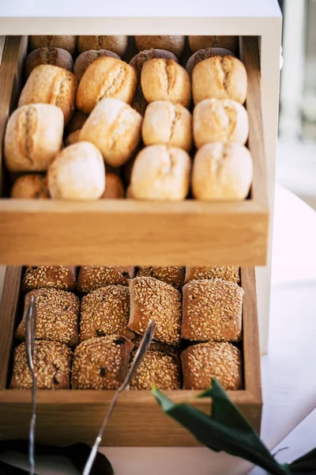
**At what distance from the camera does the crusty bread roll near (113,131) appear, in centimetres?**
105.7

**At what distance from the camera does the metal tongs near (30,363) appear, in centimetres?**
111.6

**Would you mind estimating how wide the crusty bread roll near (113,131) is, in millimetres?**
70

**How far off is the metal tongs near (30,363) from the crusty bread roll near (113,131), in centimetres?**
27.1

